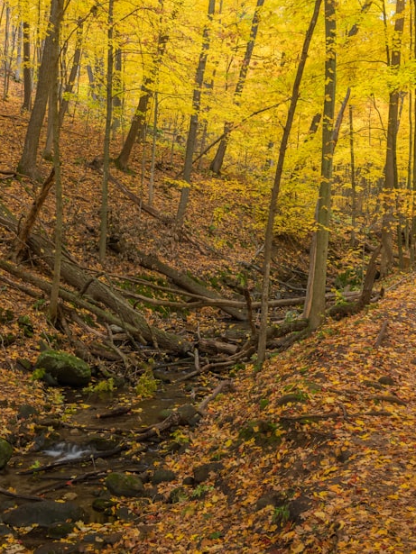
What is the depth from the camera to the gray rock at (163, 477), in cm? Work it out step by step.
Edges: (151, 479), (175, 474)
Physical span across the view: about 36.9 cm
Apparent span = sqrt((175 - 151)^2 + (479 - 474)^2) = 25 px
Focal length: about 520 px
Depth = focal length * physical span / apparent span = 520 * 36.9 / 25 = 767.5 cm
